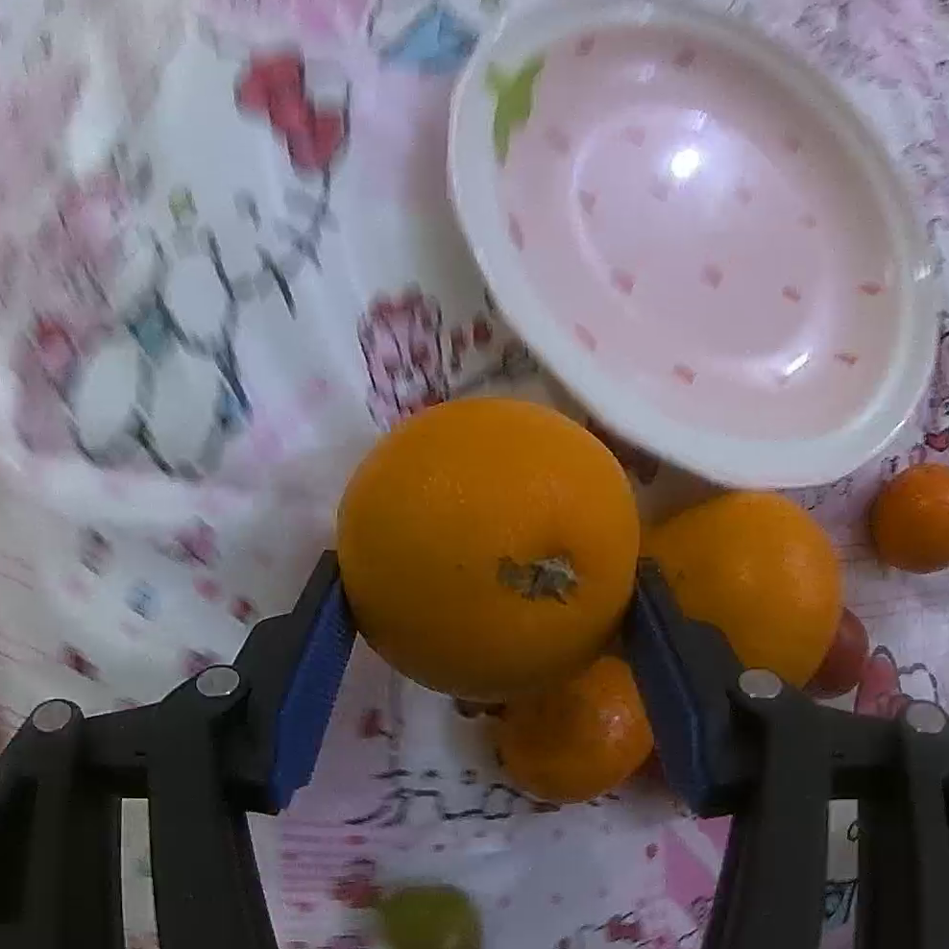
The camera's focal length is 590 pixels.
- I need the width of the large round orange at (491, 520).
- 52 millimeters.
- Between the large round orange at (491, 520) and the pink plate at (688, 225), what's closest to the camera?
- The large round orange.
